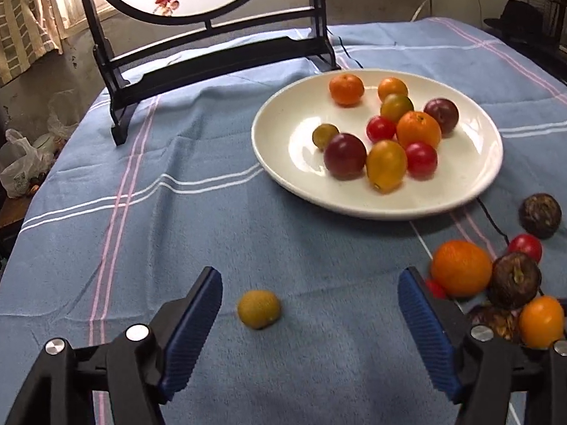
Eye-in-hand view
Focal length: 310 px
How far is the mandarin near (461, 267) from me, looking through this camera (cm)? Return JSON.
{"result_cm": 17.4}
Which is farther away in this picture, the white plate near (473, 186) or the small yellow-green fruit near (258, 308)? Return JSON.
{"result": "white plate"}
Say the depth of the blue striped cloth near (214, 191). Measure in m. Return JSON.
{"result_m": 0.287}
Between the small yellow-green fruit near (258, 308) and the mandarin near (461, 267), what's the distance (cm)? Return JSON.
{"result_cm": 13.1}
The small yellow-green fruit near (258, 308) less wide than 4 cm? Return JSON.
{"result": true}
